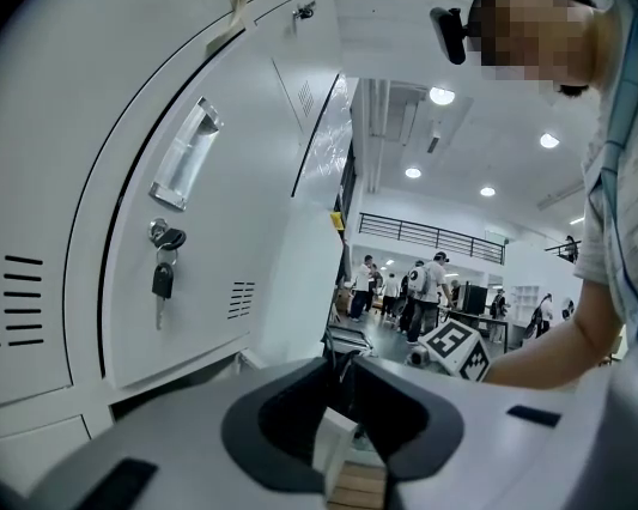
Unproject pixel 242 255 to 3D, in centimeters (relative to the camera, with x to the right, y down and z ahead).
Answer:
(-12.0, 0.0, 27.5)

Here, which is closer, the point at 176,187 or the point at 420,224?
the point at 176,187

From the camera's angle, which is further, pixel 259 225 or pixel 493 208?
pixel 493 208

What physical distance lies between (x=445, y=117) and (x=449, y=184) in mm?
2133

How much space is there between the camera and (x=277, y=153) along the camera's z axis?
0.308 metres

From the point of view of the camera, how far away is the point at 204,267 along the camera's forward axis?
0.199 m

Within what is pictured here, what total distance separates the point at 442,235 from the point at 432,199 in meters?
1.211

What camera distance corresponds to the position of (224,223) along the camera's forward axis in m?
0.222

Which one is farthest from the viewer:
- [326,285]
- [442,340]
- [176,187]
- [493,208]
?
[493,208]

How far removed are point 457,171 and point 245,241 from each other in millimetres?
5753

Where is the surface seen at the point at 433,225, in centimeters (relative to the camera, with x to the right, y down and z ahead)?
(349.6, -96.4, 489.6)

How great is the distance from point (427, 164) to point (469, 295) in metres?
3.772

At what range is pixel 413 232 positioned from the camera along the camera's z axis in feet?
16.423

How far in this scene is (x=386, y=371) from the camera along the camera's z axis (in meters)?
0.077

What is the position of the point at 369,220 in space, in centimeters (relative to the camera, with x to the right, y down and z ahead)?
(150.9, -105.4, 531.4)

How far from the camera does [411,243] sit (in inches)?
196.13

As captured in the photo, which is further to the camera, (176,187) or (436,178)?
(436,178)

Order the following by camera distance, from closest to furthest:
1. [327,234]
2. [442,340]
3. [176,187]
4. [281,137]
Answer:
[176,187] → [442,340] → [281,137] → [327,234]

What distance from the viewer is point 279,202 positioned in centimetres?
36.3

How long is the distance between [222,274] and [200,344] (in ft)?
0.318

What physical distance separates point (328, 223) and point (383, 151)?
193.00 inches

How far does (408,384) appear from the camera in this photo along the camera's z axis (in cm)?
6.2

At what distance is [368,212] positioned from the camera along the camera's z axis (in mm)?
5367
